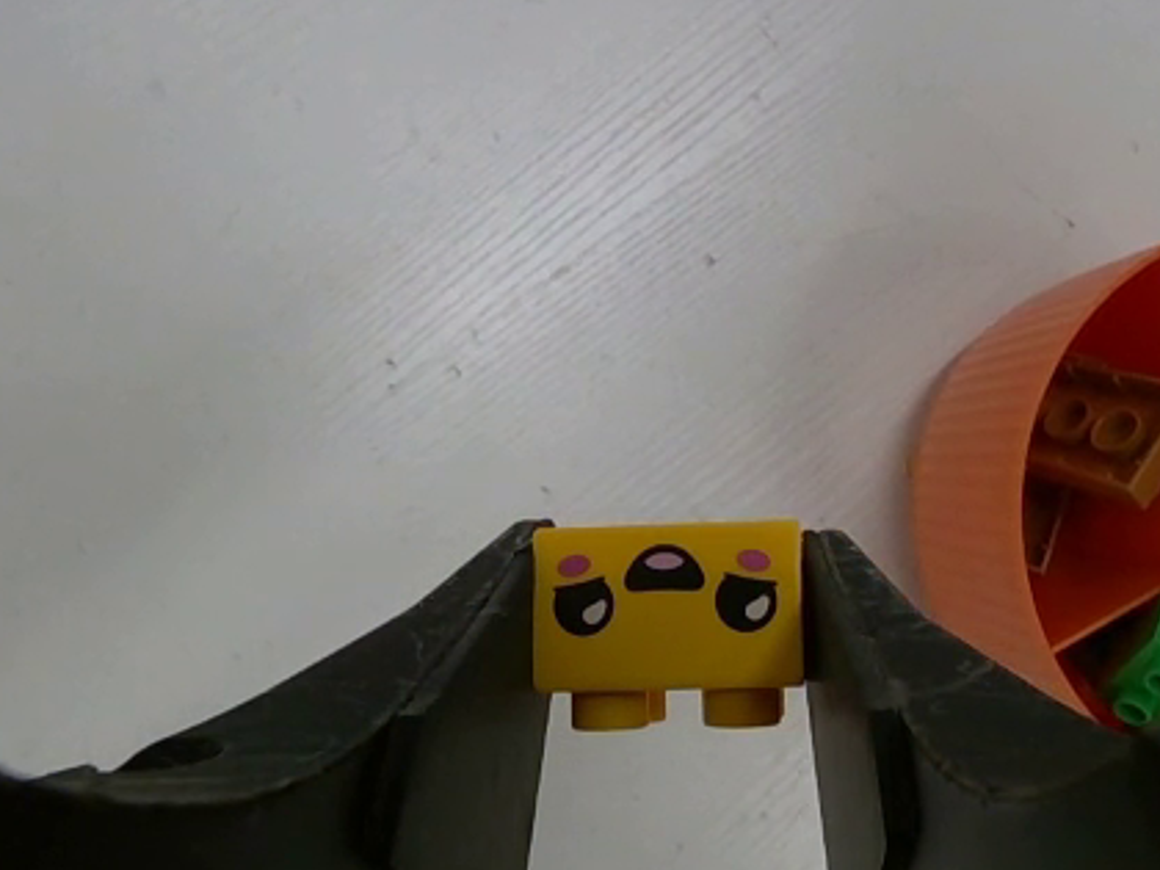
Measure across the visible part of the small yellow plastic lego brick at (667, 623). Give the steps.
Real size ≈ 1.9 cm
Edges: (665, 525), (669, 688)
Size in pixels = √((669 − 665)² + (688 − 525)²) = 163 px
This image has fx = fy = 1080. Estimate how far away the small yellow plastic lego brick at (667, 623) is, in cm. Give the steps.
Distance = focal length × real size / size in pixels = 1080 × 1.9 / 163 = 12.6 cm
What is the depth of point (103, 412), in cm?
30.3
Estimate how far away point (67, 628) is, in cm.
30.0
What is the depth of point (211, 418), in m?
0.309
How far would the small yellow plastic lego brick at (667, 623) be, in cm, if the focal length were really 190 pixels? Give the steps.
Distance = focal length × real size / size in pixels = 190 × 1.9 / 163 = 2.2 cm
